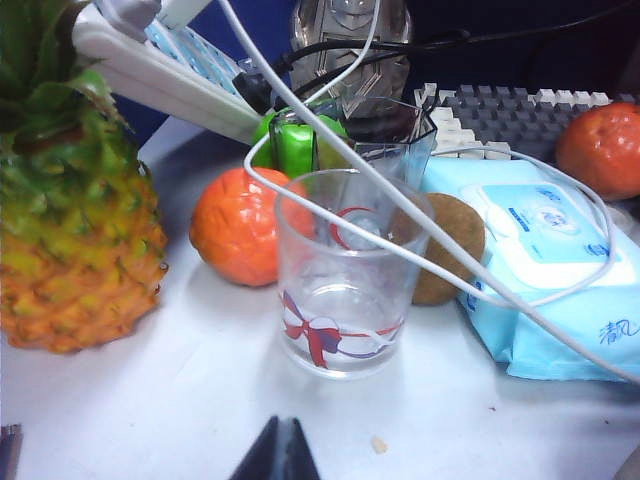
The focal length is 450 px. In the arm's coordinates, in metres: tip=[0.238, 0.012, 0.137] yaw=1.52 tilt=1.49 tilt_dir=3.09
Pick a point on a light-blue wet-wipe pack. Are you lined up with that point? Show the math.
Light-blue wet-wipe pack: at (544, 270)
Spot straight below the gripper: below the image
Error right in the image ≈ 0.138 m
Error up in the image ≈ 0.160 m
Image right, in the arm's axes = (cos(yaw), sin(yaw)) = (cos(1.52), sin(1.52)) = (0.051, 0.999)
Image up, in the arm's axes = (-sin(yaw), cos(yaw)) = (-0.999, 0.051)
Move = error right × image right + error up × image up = 0.138 × (0.051, 0.999) + 0.160 × (-0.999, 0.051) = (-0.153, 0.146) m
Goal = tip + move = (0.238, 0.012) + (-0.153, 0.146) = (0.085, 0.158) m
Distance to move = √((-0.153)² + 0.146²) = 0.211 m
Lined up (within 0.02 m)? 0.211 ≥ 0.02, so no
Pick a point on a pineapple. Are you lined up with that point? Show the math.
Pineapple: at (70, 200)
Spot straight below the gripper: below the image
Error right in the image ≈ -0.105 m
Error up in the image ≈ 0.118 m
Image right, in the arm's axes = (cos(yaw), sin(yaw)) = (cos(1.52), sin(1.52)) = (0.051, 0.999)
Image up, in the arm's axes = (-sin(yaw), cos(yaw)) = (-0.999, 0.051)
Move = error right × image right + error up × image up = -0.105 × (0.051, 0.999) + 0.118 × (-0.999, 0.051) = (-0.123, -0.099) m
Goal = tip + move = (0.238, 0.012) + (-0.123, -0.099) = (0.115, -0.087) m
Distance to move = √((-0.123)² + (-0.099)²) = 0.158 m
Lined up (within 0.02 m)? 0.158 ≥ 0.02, so no
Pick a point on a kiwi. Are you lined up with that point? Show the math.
Kiwi: at (461, 221)
Spot straight below the gripper: below the image
Error right in the image ≈ 0.086 m
Error up in the image ≈ 0.171 m
Image right, in the arm's axes = (cos(yaw), sin(yaw)) = (cos(1.52), sin(1.52)) = (0.051, 0.999)
Image up, in the arm's axes = (-sin(yaw), cos(yaw)) = (-0.999, 0.051)
Move = error right × image right + error up × image up = 0.086 × (0.051, 0.999) + 0.171 × (-0.999, 0.051) = (-0.166, 0.095) m
Goal = tip + move = (0.238, 0.012) + (-0.166, 0.095) = (0.072, 0.107) m
Distance to move = √((-0.166)² + 0.095²) = 0.191 m
Lined up (within 0.02 m)? 0.191 ≥ 0.02, so no
